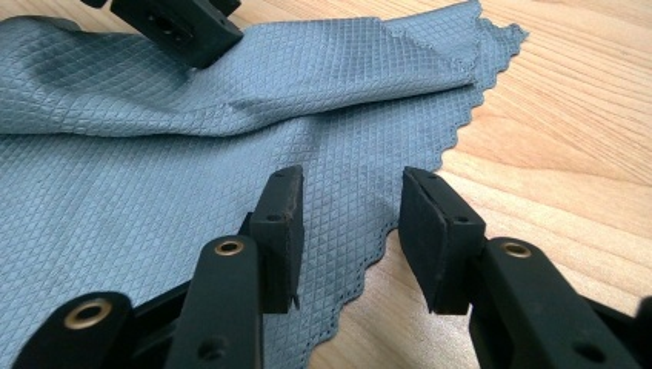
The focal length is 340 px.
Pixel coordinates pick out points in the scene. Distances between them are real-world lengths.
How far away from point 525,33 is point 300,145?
0.439 ft

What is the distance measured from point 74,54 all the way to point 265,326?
4.73 inches

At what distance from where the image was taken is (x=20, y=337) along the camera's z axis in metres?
0.082

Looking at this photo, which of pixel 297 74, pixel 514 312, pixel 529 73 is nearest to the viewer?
pixel 514 312

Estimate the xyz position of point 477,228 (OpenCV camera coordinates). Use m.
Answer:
(0.030, 0.009, 0.067)

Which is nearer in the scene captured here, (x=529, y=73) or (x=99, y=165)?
(x=99, y=165)

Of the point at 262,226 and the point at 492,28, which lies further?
the point at 492,28

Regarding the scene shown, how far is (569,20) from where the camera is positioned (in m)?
0.168

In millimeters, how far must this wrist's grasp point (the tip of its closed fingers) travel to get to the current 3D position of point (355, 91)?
40

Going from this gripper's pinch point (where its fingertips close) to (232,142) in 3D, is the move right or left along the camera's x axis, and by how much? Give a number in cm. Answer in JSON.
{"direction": "left", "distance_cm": 4.1}

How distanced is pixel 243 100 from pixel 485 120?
0.095 metres

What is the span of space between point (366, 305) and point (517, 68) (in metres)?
0.126

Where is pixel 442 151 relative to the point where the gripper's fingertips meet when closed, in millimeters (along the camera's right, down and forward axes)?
(35, -19, 13)

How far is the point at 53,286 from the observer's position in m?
0.088

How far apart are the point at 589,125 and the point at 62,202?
0.190 metres

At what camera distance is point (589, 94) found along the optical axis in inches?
5.58

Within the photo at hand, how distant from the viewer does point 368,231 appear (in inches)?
3.87

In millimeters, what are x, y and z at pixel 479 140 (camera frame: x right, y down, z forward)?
(59, -17, 129)

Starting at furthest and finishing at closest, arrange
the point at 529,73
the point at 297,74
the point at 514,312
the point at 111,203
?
the point at 529,73
the point at 297,74
the point at 111,203
the point at 514,312

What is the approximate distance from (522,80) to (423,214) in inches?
4.22

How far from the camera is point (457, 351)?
0.092 metres

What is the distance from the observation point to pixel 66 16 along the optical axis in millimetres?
172

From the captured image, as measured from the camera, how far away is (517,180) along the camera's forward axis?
12.0 centimetres

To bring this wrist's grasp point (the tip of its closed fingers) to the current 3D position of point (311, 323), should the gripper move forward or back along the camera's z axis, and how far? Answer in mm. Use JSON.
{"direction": "back", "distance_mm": 17}

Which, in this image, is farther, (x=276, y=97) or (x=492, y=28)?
(x=492, y=28)

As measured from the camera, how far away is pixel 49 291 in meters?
0.087

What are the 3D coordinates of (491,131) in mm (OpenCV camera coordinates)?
(65, -21, 131)
